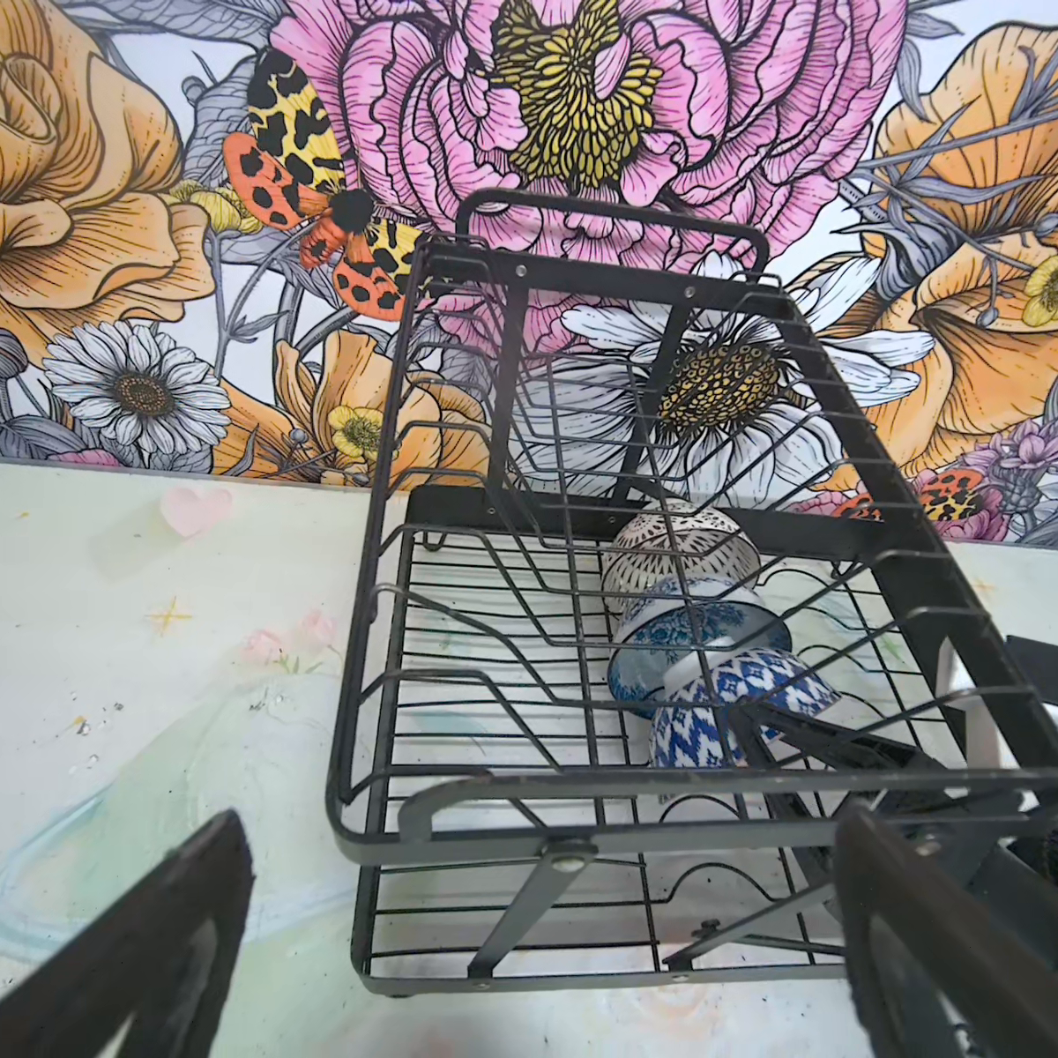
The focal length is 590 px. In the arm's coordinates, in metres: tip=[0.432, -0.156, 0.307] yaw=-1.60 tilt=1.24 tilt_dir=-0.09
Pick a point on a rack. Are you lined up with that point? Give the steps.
Rack: at (557, 865)
Going straight down, the gripper lands at: (440, 1041)
Offset right in the image: about 0.014 m
Offset up in the image: about 0.012 m
Image right, in the arm's axes = (cos(yaw), sin(yaw)) = (cos(-1.60), sin(-1.60)) = (-0.029, -1.000)
Image up, in the arm's axes = (-sin(yaw), cos(yaw)) = (1.000, -0.029)
Move = offset right * image right + offset up * image up = 0.014 * (-0.029, -1.000) + 0.012 * (1.000, -0.029) = (0.012, -0.014) m
Target = tip + move = (0.432, -0.156) + (0.012, -0.014) = (0.444, -0.170) m
Length of the move = sqrt(0.012^2 + (-0.014)^2) = 0.018 m
Lined up (within 0.02 m)? 0.018 < 0.02, so yes
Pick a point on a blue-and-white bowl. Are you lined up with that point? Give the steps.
Blue-and-white bowl: at (769, 674)
Going straight down, the gripper lands at: (440, 1041)
Offset right in the image: about 0.167 m
Offset up in the image: about 0.144 m
Image right, in the arm's axes = (cos(yaw), sin(yaw)) = (cos(-1.60), sin(-1.60)) = (-0.029, -1.000)
Image up, in the arm's axes = (-sin(yaw), cos(yaw)) = (1.000, -0.029)
Move = offset right * image right + offset up * image up = 0.167 * (-0.029, -1.000) + 0.144 * (1.000, -0.029) = (0.139, -0.171) m
Target = tip + move = (0.432, -0.156) + (0.139, -0.171) = (0.571, -0.327) m
Length of the move = sqrt(0.139^2 + (-0.171)^2) = 0.220 m
Lined up (within 0.02 m)? 0.220 >= 0.02, so no
